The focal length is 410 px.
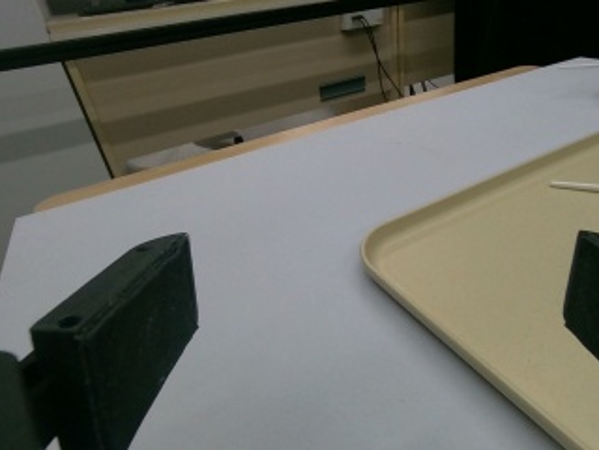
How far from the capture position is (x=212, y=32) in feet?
3.232

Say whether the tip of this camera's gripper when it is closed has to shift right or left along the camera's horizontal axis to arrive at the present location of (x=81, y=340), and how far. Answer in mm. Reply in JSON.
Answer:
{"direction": "left", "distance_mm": 51}

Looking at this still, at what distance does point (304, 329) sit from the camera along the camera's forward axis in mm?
215

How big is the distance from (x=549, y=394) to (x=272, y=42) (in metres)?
1.405

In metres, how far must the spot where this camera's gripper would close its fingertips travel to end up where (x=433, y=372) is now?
0.097

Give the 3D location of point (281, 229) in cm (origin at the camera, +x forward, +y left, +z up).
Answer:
(30.2, 1.2, -0.3)

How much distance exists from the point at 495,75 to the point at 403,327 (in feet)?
1.986

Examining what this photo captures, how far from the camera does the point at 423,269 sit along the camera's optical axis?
0.775 feet

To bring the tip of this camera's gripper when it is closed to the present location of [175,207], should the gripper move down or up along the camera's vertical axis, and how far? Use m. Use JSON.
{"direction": "up", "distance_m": 0.023}

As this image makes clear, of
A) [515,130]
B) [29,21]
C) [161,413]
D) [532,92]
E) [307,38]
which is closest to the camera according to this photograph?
[161,413]

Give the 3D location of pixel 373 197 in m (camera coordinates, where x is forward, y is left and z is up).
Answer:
(0.323, -0.060, 0.022)

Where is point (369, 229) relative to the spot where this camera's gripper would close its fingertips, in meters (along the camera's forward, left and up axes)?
(0.172, -0.030, 0.004)

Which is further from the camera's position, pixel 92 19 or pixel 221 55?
pixel 221 55

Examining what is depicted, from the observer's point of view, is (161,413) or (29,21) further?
(29,21)

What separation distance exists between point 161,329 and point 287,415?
0.112 meters

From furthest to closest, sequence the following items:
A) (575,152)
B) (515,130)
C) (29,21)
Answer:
(29,21)
(515,130)
(575,152)

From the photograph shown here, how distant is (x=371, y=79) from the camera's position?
1.581 m

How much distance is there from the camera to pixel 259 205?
341mm

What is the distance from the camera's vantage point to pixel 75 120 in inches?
46.72

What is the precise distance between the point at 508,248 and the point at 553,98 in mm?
337

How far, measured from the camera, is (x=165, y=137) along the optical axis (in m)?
1.365

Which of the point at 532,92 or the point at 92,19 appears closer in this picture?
the point at 532,92

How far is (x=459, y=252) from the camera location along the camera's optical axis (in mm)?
244

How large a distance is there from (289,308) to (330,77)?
1416 millimetres

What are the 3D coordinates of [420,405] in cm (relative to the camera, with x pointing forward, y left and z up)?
(16.6, -5.1, -7.6)

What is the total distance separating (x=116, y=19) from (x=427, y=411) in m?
1.317

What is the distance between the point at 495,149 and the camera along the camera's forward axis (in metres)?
0.368
